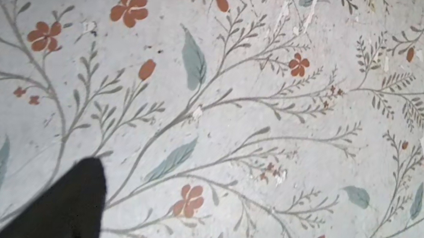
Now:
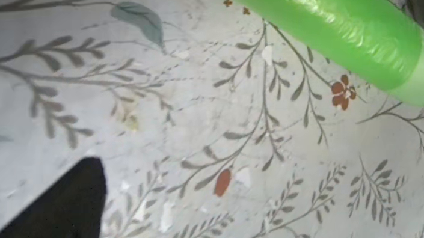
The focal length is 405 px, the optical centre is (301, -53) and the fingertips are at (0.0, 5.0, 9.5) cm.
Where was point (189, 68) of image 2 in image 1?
out of view
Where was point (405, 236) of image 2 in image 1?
out of view
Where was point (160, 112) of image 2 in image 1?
[383, 5]
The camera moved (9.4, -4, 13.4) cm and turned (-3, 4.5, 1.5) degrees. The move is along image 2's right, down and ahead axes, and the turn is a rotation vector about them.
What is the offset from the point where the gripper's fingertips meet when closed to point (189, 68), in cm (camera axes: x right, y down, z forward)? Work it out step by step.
In image 1: out of view, so can't triangulate
Depth by eye ≈ 17.3 cm
Right of the camera ≈ -4.8 cm
Down from the camera ≈ 4.8 cm
Offset = (right, down, depth) - fingertips = (-4.8, 4.8, 17.3) - (0.0, 5.0, 9.5) = (-4.8, -0.2, 7.8) cm
Is that point where the fingertips would close? no
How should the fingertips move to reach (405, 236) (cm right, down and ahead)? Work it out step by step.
In image 1: out of view, so can't triangulate
Depth by eye ≈ 25.2 cm
Right of the camera ≈ 6.5 cm
Down from the camera ≈ 16.9 cm
Offset = (right, down, depth) - fingertips = (6.5, 16.9, 25.2) - (0.0, 5.0, 9.5) = (6.5, 11.9, 15.7) cm
Is that point where the fingertips would close? no
